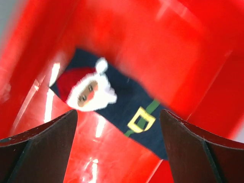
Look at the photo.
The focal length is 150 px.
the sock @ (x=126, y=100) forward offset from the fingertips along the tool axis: 5.5 cm.
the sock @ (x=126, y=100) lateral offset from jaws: 1.0 cm to the right.
